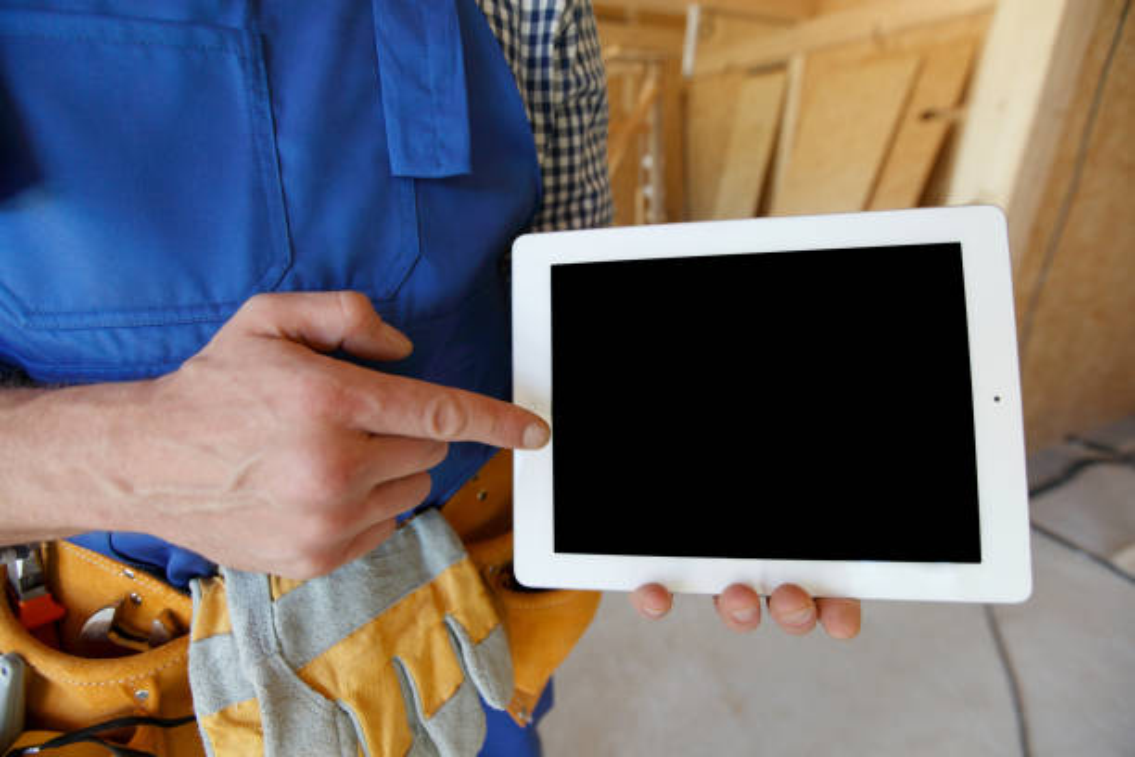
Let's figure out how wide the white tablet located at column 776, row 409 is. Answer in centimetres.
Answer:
24.1 centimetres
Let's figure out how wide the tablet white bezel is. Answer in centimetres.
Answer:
23.9 centimetres
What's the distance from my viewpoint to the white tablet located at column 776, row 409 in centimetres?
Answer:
32.4 centimetres
